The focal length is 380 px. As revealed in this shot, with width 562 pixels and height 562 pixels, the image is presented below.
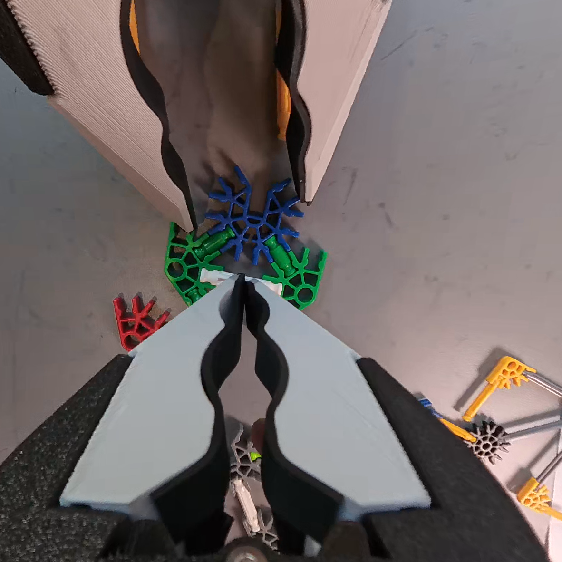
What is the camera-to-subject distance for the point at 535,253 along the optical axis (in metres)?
0.173

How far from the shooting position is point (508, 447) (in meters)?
0.190

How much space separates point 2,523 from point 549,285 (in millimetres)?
203

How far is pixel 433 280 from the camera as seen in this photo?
17.1 cm

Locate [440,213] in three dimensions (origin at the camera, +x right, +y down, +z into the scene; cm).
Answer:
(6.3, -2.6, 16.5)

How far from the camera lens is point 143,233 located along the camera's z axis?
15.4cm

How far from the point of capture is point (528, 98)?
0.160 m

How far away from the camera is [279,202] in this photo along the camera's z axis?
0.516 feet

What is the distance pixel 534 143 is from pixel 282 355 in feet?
0.447

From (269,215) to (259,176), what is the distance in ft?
0.050

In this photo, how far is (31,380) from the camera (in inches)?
6.28

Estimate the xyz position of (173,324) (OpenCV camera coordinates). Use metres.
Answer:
(-0.031, 0.013, 0.105)

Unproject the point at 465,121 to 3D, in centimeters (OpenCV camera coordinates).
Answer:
(6.8, -5.8, 15.9)

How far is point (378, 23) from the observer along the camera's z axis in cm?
10.1

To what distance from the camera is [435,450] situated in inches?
2.86
